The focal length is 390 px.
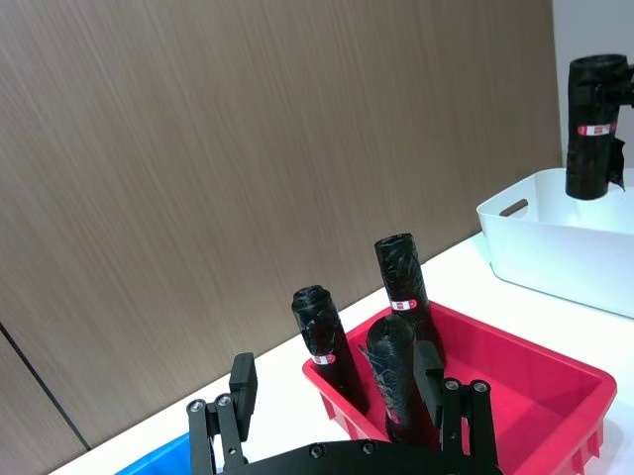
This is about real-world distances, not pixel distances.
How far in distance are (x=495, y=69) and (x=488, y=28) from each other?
72 mm

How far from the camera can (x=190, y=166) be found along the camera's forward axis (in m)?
0.507

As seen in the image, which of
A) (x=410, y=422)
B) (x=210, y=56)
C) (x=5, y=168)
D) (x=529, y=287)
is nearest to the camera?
(x=410, y=422)

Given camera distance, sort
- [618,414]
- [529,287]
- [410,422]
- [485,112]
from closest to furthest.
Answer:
[410,422] → [618,414] → [529,287] → [485,112]

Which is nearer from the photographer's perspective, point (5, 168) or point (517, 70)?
point (5, 168)

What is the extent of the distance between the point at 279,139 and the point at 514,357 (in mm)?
396

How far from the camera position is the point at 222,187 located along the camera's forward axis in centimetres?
53.0

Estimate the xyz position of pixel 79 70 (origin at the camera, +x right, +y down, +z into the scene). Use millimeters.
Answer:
(-269, -183, 435)

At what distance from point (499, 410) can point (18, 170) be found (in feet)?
1.871

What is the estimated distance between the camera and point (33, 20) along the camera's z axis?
410 mm

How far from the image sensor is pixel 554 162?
828mm

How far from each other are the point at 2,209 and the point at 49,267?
80 millimetres

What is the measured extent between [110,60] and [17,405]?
1.396 ft

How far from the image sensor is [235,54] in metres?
0.505

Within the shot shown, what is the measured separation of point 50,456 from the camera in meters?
0.493

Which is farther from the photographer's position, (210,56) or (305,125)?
(305,125)

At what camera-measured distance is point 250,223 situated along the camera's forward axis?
21.92 inches

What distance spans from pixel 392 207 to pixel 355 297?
0.165 m

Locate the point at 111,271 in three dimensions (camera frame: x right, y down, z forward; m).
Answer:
(-0.261, 0.049, 0.488)

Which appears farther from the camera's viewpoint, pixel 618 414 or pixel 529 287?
pixel 529 287

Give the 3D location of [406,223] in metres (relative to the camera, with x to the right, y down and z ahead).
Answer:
(0.153, -0.017, 0.683)

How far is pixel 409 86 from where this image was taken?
2.075 feet

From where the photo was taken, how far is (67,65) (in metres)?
0.430
